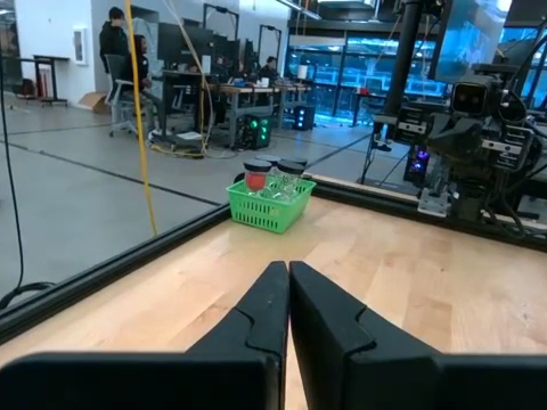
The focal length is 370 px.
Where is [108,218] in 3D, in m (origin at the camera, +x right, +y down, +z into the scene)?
(-1.126, 0.089, 2.450)

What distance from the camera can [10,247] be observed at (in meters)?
1.959

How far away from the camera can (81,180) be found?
10.146ft

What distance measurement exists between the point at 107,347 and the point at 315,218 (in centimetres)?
43.0

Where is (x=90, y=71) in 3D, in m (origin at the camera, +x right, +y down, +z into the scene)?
(-2.682, -1.964, 5.237)

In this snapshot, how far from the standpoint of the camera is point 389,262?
541 mm

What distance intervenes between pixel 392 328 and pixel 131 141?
15.551 ft

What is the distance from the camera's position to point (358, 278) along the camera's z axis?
1.594 feet

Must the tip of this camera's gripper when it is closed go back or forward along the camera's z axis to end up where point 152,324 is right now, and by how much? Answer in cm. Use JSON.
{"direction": "forward", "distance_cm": 23.9}

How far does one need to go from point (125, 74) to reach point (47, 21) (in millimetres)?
1872

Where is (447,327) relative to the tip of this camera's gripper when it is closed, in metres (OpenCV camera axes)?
(0.184, 0.112, 0.298)

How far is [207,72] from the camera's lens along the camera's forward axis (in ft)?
13.769

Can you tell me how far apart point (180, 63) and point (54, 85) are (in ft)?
8.329

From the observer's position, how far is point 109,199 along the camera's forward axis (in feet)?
9.055

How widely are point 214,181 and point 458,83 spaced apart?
2871 millimetres

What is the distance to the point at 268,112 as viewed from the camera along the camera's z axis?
4.682 m

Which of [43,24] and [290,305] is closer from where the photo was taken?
[290,305]

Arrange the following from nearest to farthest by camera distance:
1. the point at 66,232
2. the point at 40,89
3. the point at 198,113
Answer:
the point at 66,232
the point at 198,113
the point at 40,89

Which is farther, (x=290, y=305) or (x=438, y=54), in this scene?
(x=438, y=54)

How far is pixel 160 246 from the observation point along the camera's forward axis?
1.546ft

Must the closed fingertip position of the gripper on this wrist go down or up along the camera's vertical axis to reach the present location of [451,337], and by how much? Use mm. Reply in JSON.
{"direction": "down", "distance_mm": 118}

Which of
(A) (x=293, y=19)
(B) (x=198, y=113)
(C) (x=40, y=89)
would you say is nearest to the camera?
(B) (x=198, y=113)

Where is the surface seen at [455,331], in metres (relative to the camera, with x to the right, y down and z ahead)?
(0.193, 0.136, 0.403)

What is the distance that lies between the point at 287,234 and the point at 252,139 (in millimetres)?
4107

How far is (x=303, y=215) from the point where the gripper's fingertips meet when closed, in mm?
566

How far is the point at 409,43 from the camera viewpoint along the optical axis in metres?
1.055
